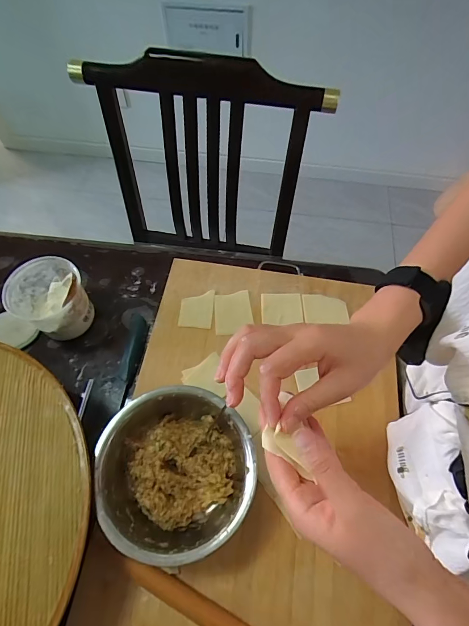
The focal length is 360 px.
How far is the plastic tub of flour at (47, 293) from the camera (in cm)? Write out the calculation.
Opposite edges: (1, 302), (92, 303)
Physical size ≈ 15.0 cm
Size in the image = √((92 - 1)² + (303 - 302)²) = 91 px
Distance = focal length × physical size / size in the image = 360 × 15.0 / 91 = 59.3 cm
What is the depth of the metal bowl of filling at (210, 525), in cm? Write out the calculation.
Opposite edges: (175, 385), (175, 567)
Physical size ≈ 23.6 cm
Size in the image = 567 - 385 = 182 px
Distance = focal length × physical size / size in the image = 360 × 23.6 / 182 = 46.7 cm
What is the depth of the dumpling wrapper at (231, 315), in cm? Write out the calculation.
Opposite edges: (233, 293), (233, 334)
Physical size ≈ 7.3 cm
Size in the image = 334 - 293 = 41 px
Distance = focal length × physical size / size in the image = 360 × 7.3 / 41 = 64.1 cm
